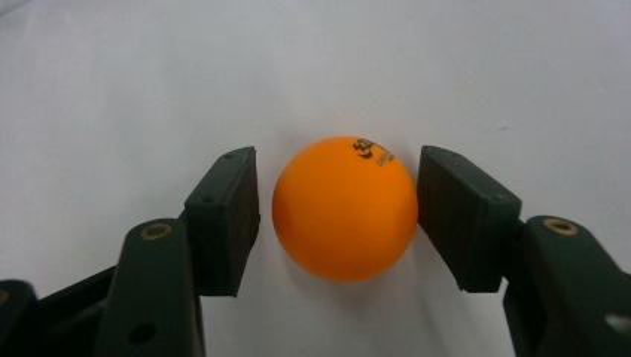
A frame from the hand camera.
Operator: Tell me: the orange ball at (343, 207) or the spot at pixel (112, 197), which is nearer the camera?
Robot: the orange ball at (343, 207)
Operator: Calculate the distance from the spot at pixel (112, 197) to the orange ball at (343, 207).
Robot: 9.0 centimeters
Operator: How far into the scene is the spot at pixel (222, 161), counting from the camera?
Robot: 8.8 centimeters
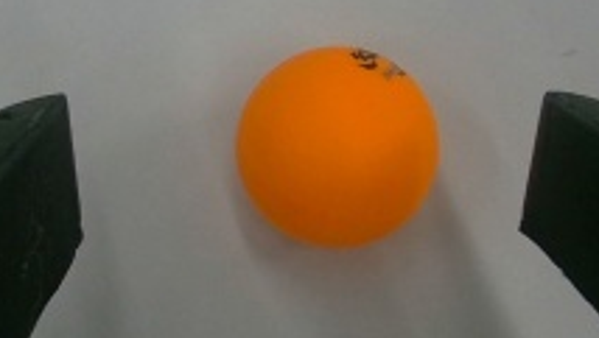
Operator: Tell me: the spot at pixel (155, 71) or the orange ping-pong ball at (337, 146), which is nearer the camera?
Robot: the orange ping-pong ball at (337, 146)
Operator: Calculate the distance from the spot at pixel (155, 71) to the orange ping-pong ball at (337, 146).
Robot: 6.2 centimeters
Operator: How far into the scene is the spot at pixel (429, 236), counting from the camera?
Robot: 14.0 centimeters
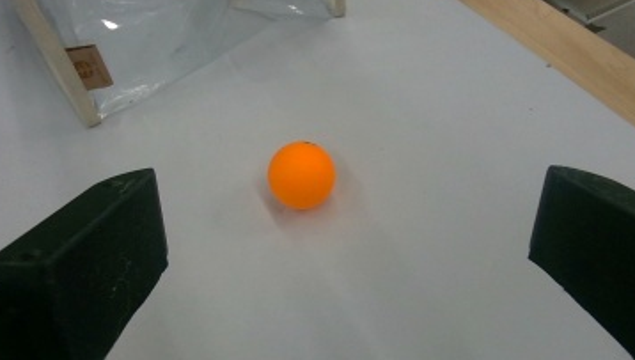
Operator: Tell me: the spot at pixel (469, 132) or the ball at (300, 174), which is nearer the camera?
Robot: the ball at (300, 174)
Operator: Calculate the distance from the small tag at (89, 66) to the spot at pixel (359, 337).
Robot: 23.4 centimeters
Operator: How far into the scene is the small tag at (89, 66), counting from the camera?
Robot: 24.8 centimeters
